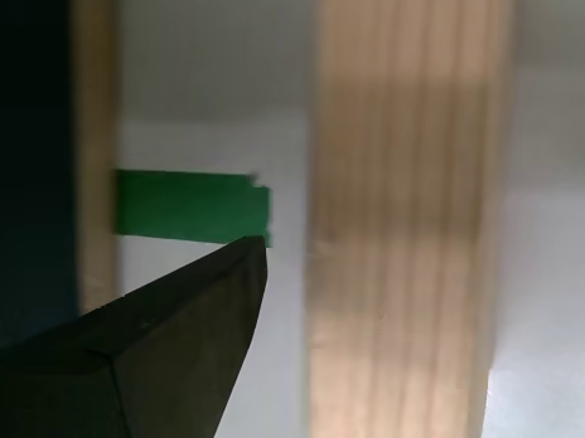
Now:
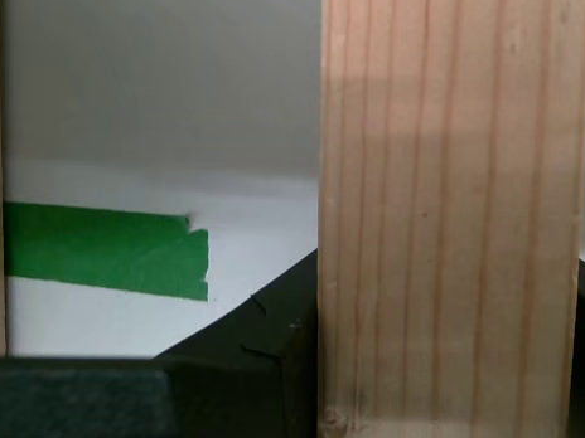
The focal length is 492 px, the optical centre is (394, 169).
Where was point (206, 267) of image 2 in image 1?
[270, 218]
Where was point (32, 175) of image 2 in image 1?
[136, 150]
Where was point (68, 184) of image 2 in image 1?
[163, 156]
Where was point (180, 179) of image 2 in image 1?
[250, 148]
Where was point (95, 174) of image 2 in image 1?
[184, 147]
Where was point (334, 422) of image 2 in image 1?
moved
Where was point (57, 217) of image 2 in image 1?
[155, 182]
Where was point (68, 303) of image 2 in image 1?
[163, 252]
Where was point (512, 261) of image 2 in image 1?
moved
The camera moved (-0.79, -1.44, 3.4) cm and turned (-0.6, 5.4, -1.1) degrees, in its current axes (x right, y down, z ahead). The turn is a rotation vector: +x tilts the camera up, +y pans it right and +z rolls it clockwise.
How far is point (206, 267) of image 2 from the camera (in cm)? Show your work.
Match in image 1: (270, 218)
Lens distortion: small
Without the rotation = (270, 218) rotated by (0.6, -5.4, 1.1) degrees = (219, 211)
Shift in y = 211 - 267 = -56 px
Pixels from centre = 211 - 169 = 42 px
Depth = (focal length · move down - pixels from centre · move ahead) / shift = (492 · (-1.44) - 42 · 3.4) / (-56) = (-708.48 - 142.8) / (-56) = -851.28 / (-56) = 15.2 cm
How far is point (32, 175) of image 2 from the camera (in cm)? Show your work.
Match in image 1: (136, 150)
Lens distortion: small
Without the rotation = (136, 150) rotated by (0.6, -5.4, 1.1) degrees = (74, 138)
Shift in x = 74 - 32 = 42 px
Pixels from centre = 74 - 394 = -320 px
Depth = (focal length · move right - pixels from centre · move ahead) / shift = (492 · (-0.79) - (-320) · 3.4) / 42 = (-388.68 - (-1088)) / 42 = 699.32 / 42 = 16.7 cm
